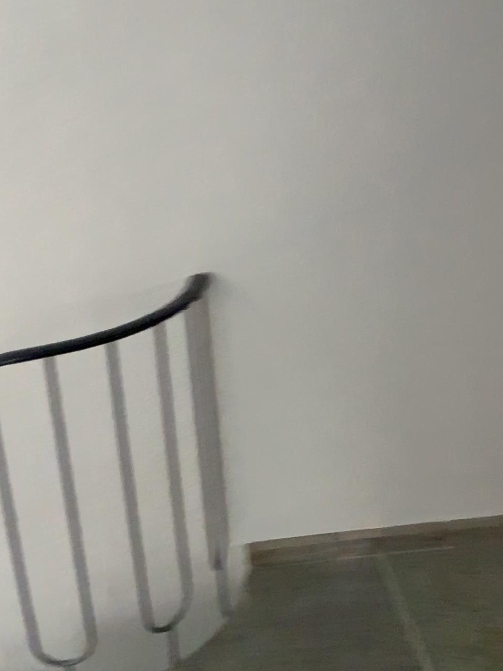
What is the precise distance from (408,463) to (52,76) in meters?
1.45

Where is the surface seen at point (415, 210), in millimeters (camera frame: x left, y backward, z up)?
(-433, -2172, 330)

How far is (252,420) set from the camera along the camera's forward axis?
92.5 inches

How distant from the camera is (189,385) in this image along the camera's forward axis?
229cm

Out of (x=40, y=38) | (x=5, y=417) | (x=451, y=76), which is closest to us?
(x=40, y=38)

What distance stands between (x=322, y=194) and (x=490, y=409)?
0.81 metres

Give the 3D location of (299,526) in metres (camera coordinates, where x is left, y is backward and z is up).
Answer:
(-0.14, -2.50, -0.57)

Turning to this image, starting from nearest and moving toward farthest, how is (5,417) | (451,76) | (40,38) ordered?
1. (40,38)
2. (451,76)
3. (5,417)

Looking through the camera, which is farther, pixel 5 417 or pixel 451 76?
pixel 5 417

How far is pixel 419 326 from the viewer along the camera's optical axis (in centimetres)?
229

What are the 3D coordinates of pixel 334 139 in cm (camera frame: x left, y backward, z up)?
(-21, -208, 50)

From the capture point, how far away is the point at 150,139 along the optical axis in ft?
6.70

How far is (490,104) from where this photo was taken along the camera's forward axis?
209cm

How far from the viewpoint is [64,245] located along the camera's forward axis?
6.94 ft

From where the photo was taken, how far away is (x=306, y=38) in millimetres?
1983

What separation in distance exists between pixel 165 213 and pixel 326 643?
1176mm

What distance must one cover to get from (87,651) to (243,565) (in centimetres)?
50

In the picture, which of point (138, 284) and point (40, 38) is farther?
point (138, 284)

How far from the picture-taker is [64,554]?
242 centimetres

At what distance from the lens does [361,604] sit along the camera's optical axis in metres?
2.28

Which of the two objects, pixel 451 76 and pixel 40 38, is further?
pixel 451 76

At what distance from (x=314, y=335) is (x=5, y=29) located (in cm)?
109

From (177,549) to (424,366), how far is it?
896 millimetres
